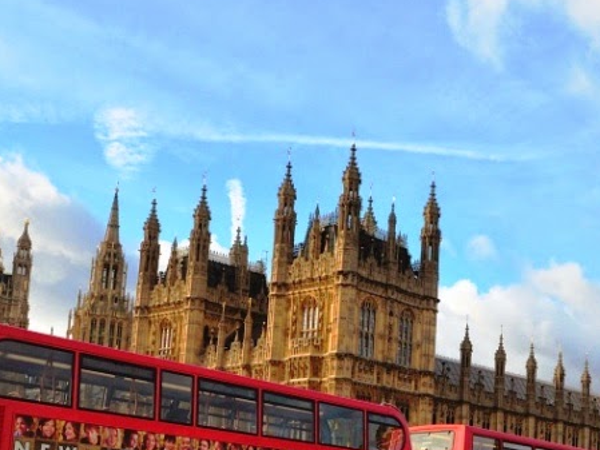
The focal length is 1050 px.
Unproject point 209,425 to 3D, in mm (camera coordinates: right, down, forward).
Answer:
(-1597, 3555, 18729)

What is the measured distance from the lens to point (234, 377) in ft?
66.5

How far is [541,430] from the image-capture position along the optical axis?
232ft

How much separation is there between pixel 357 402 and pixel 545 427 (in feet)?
172

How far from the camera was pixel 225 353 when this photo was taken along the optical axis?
2541 inches

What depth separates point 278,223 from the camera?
62.2m

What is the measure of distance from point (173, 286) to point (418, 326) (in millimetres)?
17994

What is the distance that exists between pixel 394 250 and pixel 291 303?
265 inches

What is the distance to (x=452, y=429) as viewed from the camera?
26.5m

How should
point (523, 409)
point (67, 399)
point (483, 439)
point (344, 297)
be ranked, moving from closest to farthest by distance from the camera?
1. point (67, 399)
2. point (483, 439)
3. point (344, 297)
4. point (523, 409)

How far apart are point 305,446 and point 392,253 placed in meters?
40.7

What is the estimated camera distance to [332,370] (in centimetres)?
5598

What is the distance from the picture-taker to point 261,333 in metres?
69.1

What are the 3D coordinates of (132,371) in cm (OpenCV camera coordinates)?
(-278, 248, 1798)

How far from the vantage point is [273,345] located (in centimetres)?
5990

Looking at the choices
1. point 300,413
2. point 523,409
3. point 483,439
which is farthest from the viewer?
point 523,409

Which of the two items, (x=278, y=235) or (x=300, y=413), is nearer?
(x=300, y=413)

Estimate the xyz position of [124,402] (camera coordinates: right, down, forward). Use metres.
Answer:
(-2.86, 2.94, 17.62)

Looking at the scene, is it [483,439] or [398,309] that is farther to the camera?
[398,309]

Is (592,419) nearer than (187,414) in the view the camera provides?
No

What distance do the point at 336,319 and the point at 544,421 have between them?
21.9 meters

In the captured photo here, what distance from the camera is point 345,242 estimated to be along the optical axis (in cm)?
5838

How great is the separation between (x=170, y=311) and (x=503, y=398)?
22.5 meters
